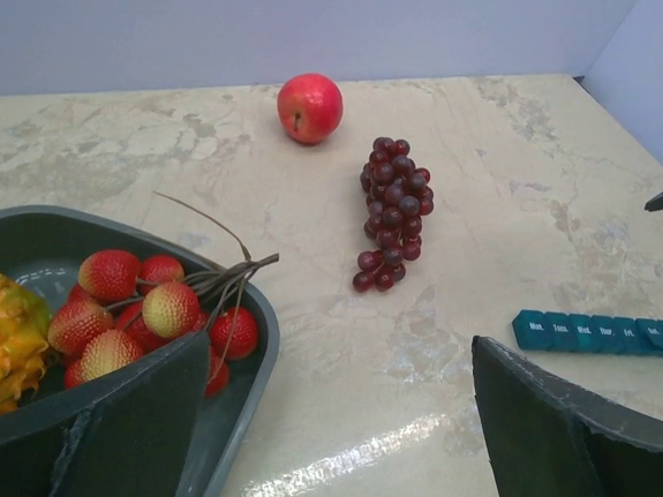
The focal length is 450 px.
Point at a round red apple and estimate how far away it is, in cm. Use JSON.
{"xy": [308, 107], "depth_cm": 51.3}
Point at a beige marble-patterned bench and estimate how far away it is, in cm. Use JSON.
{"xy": [506, 143], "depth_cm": 67.2}
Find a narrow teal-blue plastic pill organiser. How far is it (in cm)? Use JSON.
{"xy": [604, 333], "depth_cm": 46.8}
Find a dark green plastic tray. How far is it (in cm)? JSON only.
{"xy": [57, 251], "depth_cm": 37.4}
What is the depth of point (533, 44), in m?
0.765
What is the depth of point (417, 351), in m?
0.431
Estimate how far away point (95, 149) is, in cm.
48.0
